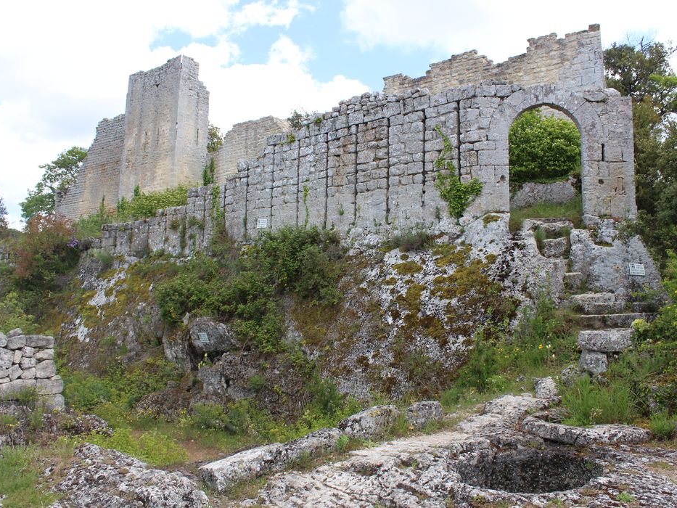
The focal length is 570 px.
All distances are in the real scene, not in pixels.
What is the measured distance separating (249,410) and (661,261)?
6.49 metres

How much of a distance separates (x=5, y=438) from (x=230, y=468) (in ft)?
16.0

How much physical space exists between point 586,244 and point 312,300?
15.2 feet

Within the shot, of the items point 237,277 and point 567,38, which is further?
point 567,38

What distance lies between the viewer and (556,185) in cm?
1132

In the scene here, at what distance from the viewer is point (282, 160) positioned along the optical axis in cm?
1210

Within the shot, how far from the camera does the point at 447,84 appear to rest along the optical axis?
17343 millimetres

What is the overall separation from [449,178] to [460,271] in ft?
5.94

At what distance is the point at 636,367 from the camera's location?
18.7 feet

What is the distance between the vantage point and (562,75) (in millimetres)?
15442

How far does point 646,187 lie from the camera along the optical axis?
9.04m

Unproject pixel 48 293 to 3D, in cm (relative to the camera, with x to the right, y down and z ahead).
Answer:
(-790, 108, 1555)

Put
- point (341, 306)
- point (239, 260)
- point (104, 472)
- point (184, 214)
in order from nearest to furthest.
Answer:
point (104, 472) < point (341, 306) < point (239, 260) < point (184, 214)

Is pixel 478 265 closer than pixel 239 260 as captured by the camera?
Yes

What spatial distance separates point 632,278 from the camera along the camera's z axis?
8.20 metres

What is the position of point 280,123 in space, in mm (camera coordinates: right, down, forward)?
(-2128, -4781, 20797)

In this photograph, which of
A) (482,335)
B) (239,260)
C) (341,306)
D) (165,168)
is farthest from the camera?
(165,168)

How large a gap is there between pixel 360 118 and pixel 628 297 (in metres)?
5.73

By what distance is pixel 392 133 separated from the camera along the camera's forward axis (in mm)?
10459

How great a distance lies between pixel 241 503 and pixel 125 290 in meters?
10.7

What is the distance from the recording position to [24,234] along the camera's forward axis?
16.5 meters

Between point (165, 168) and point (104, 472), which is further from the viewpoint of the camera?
point (165, 168)

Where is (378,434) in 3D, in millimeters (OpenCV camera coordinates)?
(386, 1742, 5454)
